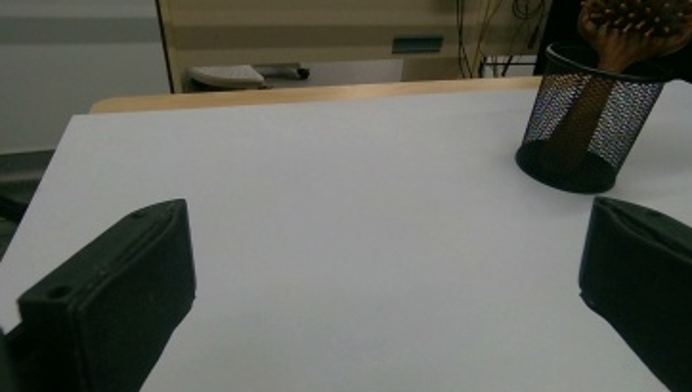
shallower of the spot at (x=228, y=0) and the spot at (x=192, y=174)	The spot at (x=192, y=174).
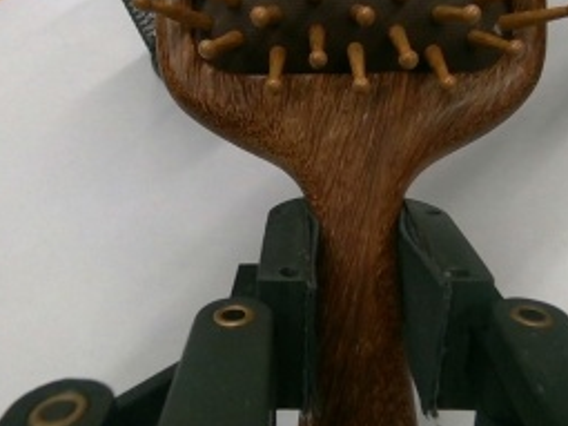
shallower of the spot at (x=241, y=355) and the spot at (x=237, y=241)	The spot at (x=241, y=355).
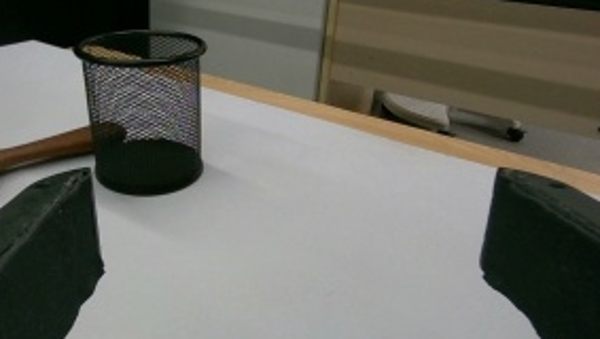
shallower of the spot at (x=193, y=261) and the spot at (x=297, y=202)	The spot at (x=193, y=261).
